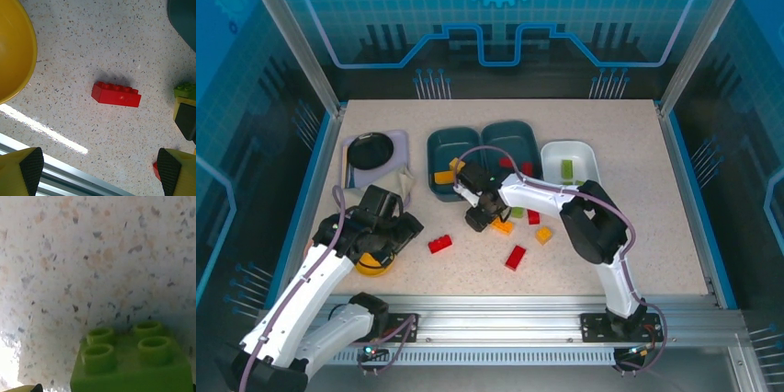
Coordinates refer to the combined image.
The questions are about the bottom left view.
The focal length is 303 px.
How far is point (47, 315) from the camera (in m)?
0.107
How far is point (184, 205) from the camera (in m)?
0.100
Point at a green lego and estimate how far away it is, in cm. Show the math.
Pixel: (130, 381)
Edges: (71, 388), (191, 373)
Size in the image = √((191 − 71)² + (388 − 373)²) = 121 px
Actual size ≈ 3.1 cm
Depth = focal length × actual size / size in the image = 303 × 3.1 / 121 = 7.8 cm
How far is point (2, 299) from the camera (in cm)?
10.7
